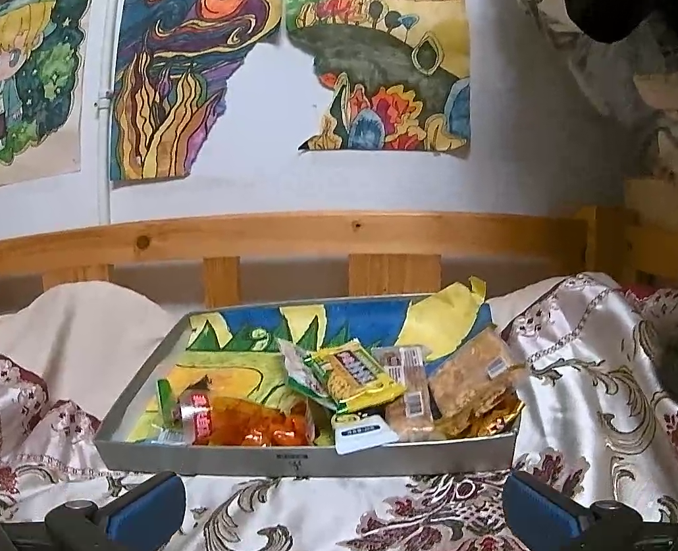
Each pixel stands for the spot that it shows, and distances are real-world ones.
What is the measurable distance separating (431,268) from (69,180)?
563 mm

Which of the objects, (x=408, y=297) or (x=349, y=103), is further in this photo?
(x=349, y=103)

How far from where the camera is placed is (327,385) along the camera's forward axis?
399mm

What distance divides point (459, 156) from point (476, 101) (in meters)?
0.09

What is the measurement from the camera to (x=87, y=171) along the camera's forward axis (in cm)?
68.5

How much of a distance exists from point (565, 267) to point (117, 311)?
0.60 m

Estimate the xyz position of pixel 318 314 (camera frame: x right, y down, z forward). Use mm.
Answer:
(-24, 45, 577)

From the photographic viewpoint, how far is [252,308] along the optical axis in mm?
589

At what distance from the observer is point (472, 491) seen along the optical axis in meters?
0.30

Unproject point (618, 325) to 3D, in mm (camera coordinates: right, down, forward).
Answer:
(233, 34, 364)

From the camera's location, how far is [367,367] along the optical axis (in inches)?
16.40

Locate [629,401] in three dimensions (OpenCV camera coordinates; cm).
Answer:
(22.6, 8.9, 32.4)

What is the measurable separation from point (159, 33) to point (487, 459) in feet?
2.35

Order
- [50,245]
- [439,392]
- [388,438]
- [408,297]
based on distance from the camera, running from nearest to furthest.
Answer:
[388,438] < [439,392] < [408,297] < [50,245]

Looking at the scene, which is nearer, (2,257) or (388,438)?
(388,438)

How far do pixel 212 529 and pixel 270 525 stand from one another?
0.04 metres

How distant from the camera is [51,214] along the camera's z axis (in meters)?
0.69

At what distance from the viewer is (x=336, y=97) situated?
26.41 inches

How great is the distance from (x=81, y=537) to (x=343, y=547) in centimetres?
22.6

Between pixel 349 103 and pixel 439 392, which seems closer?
pixel 439 392

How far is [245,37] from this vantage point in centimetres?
65.9

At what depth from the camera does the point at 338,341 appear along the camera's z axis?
1.790 feet

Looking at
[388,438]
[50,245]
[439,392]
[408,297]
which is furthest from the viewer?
[50,245]
